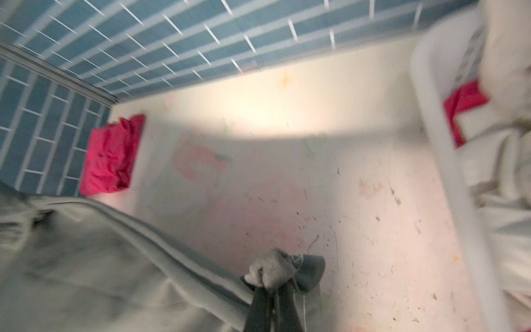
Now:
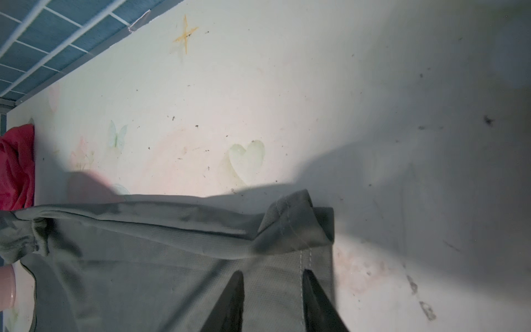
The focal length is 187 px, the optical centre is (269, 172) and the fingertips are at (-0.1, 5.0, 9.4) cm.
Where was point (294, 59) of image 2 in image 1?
[346, 99]
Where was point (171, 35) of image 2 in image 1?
[275, 80]
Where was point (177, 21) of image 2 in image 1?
[280, 73]
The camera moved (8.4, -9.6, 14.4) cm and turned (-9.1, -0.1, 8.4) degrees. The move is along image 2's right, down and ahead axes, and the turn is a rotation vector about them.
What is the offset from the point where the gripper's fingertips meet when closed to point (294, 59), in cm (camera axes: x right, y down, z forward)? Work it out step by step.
In image 1: (346, 99)
Lens distortion: small
Without the rotation = (346, 99) rotated by (9.1, 0.1, -8.4) degrees = (338, 50)
Disparity in x = 338 - 294 = 44 px
Pixels from centre = 338 - 269 = 69 px
Depth = (focal length * move right - pixels from centre * move ahead) / disparity = (187 * 8.4 - 69 * 14.4) / 44 = (1570.8 - 993.6) / 44 = 577.2 / 44 = 13.1 cm
Right of the camera ~ 1.7 cm
Down from the camera ~ -7.4 cm
Offset = (right, down, depth) - fingertips = (1.7, -7.4, 13.1) - (-0.1, 5.0, 9.4) = (1.8, -12.4, 3.7) cm
Between the fingers? no
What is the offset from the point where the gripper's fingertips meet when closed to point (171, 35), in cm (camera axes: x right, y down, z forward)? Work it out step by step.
In image 1: (275, 80)
Lens distortion: small
Without the rotation = (275, 80) rotated by (9.1, 0.1, -8.4) degrees = (259, 40)
Disparity in x = 259 - 171 = 88 px
Pixels from centre = 259 - 269 = -10 px
Depth = (focal length * move right - pixels from centre * move ahead) / disparity = (187 * 8.4 - (-10) * 14.4) / 88 = (1570.8 - (-144)) / 88 = 1714.8 / 88 = 19.5 cm
Right of the camera ~ -10.3 cm
Down from the camera ~ -13.4 cm
Offset = (right, down, depth) - fingertips = (-10.3, -13.4, 19.5) - (-0.1, 5.0, 9.4) = (-10.2, -18.4, 10.1) cm
Between the fingers? no
